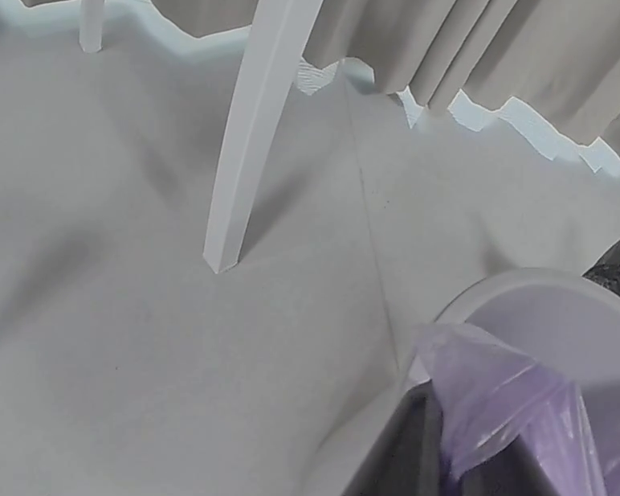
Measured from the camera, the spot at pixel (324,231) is 49.7 centimeters away.
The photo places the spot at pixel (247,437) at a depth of 35.6 centimeters.
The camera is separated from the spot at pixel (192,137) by 51.4 centimeters.
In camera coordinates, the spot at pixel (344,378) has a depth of 40.7 centimeters.
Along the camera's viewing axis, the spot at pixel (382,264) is 49.5 centimeters out.
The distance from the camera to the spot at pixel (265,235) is 47.1 centimeters.
